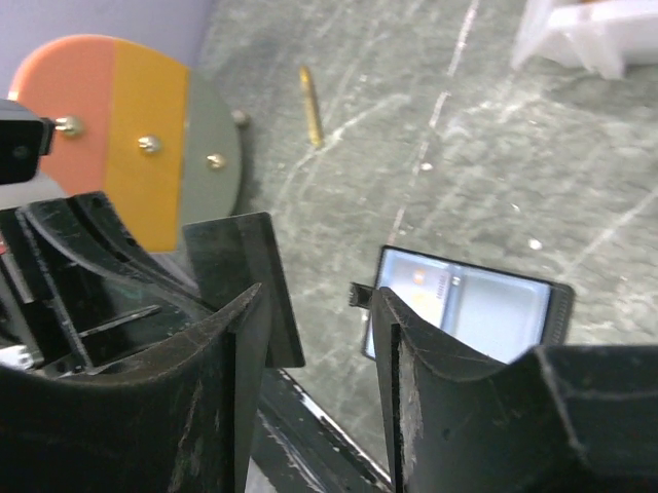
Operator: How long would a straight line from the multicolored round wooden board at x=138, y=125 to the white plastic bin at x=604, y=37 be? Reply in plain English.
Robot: Straight-line distance, the multicolored round wooden board at x=138, y=125 to the white plastic bin at x=604, y=37: 41.7 cm.
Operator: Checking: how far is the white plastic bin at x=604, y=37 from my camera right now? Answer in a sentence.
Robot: Seen from the camera, the white plastic bin at x=604, y=37 lies at a depth of 20.3 cm.
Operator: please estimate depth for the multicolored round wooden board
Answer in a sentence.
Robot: In camera coordinates, the multicolored round wooden board has a depth of 43.1 cm.
